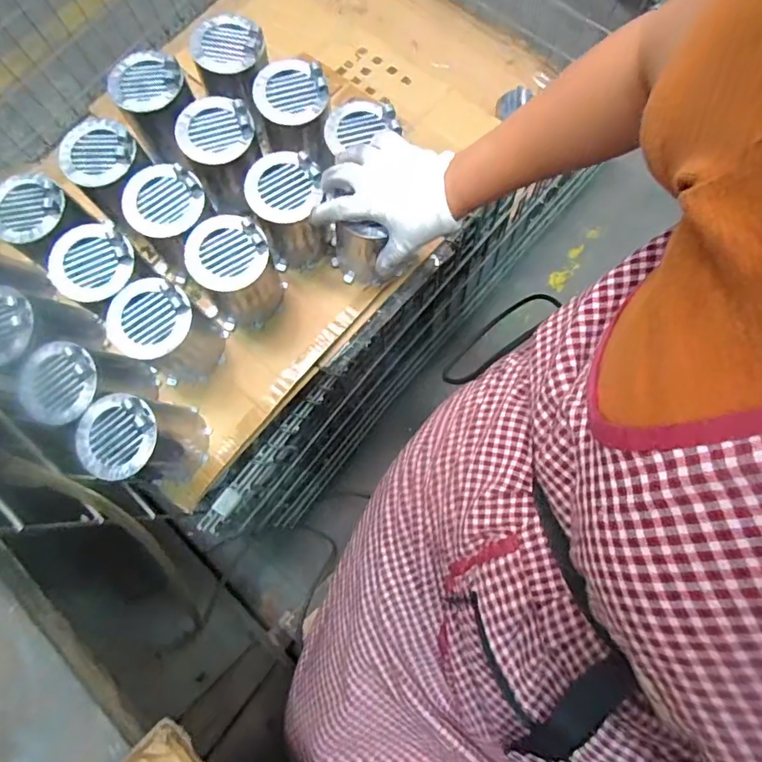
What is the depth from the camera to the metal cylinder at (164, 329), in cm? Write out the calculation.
Edges: (111, 301), (222, 356)
Physical span across the view ~ 14.0 cm
Span in the image = sqrt((222 - 111)**2 + (356 - 301)**2) = 124 px
Focal length ~ 500 px
Depth = focal length * physical span / span in the image = 500 * 14.0 / 124 = 56.5 cm
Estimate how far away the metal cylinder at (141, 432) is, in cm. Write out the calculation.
Edges: (73, 437), (210, 437)
Physical span across the view ~ 15.1 cm
Span in the image = 210 - 73 = 137 px
Depth = focal length * physical span / span in the image = 500 * 15.1 / 137 = 55.1 cm
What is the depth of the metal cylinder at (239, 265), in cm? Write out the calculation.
Edges: (198, 225), (274, 314)
Physical span across the view ~ 13.8 cm
Span in the image = sqrt((274 - 198)**2 + (314 - 225)**2) = 117 px
Depth = focal length * physical span / span in the image = 500 * 13.8 / 117 = 59.0 cm
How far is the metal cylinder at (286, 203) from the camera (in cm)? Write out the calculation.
Edges: (280, 151), (299, 269)
Physical span across the view ~ 14.5 cm
Span in the image = sqrt((299 - 280)**2 + (269 - 151)**2) = 120 px
Depth = focal length * physical span / span in the image = 500 * 14.5 / 120 = 60.4 cm
